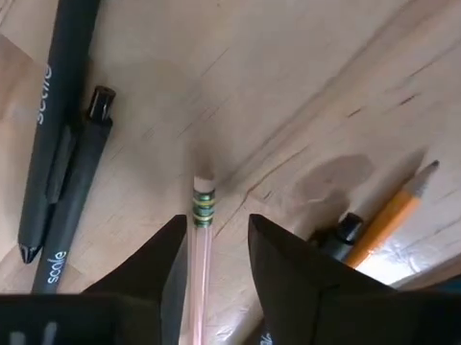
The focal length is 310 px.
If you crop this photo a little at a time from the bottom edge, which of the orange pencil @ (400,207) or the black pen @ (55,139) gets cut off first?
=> the orange pencil
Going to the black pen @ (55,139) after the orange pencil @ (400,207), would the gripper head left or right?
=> left
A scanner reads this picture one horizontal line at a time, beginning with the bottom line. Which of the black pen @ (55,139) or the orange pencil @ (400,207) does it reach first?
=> the orange pencil
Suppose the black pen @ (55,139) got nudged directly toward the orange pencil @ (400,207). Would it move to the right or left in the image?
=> right
